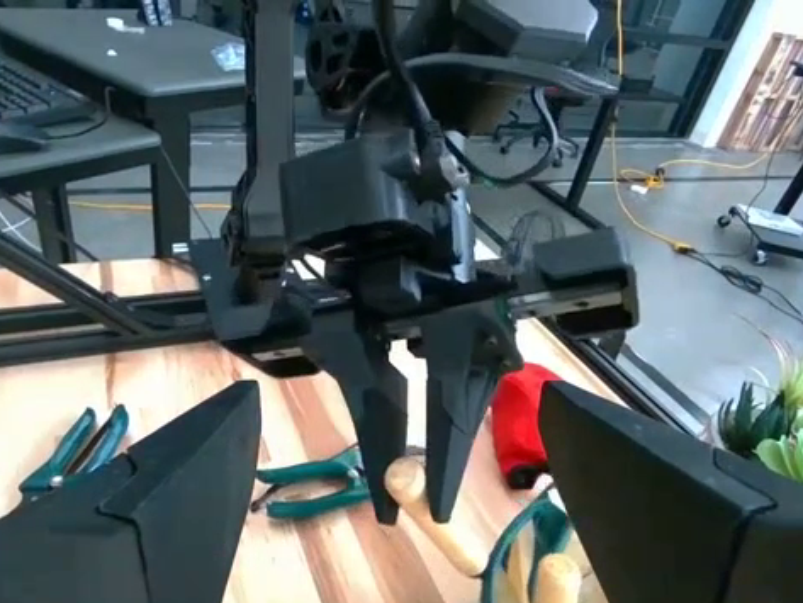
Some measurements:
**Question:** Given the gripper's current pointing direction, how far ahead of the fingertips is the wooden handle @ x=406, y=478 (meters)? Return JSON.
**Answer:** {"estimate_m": 0.077}

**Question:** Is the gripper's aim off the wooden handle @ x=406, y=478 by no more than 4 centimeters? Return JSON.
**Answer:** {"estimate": false}

